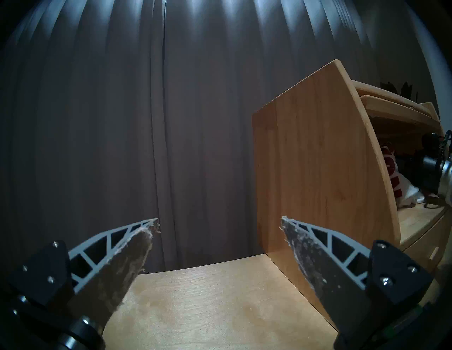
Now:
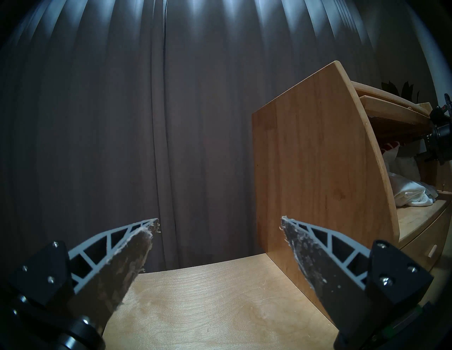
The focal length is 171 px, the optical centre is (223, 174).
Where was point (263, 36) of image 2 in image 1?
[262, 36]
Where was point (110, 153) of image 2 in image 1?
[110, 153]
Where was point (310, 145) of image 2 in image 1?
[310, 145]
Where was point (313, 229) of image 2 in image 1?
on the gripper
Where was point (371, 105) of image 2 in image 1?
[372, 105]
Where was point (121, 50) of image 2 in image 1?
[120, 50]
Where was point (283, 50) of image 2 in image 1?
[282, 50]
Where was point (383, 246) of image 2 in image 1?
on the gripper
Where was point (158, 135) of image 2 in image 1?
[158, 135]
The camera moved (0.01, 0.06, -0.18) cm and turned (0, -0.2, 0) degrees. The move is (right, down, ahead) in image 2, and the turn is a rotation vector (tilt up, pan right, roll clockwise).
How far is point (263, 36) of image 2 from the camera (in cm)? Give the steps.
Same point in image 1: (262, 36)
Lens distortion: too large to triangulate
Depth by eye ≈ 103.6 cm
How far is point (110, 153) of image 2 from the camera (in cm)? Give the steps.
Same point in image 1: (110, 153)
Lens distortion: too large to triangulate
Depth by eye ≈ 84.6 cm
